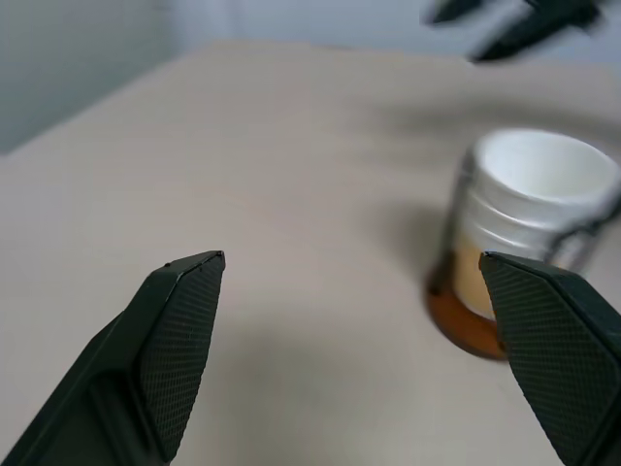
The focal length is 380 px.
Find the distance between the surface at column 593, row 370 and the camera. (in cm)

Around 6.1 centimetres

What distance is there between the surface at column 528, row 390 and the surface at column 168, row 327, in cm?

Around 7.5 centimetres

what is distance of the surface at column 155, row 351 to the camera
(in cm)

Around 6.3 centimetres

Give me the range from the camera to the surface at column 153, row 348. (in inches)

Around 2.5 inches

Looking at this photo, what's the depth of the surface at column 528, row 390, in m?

Around 0.081 metres

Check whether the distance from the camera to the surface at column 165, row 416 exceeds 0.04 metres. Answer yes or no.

Yes

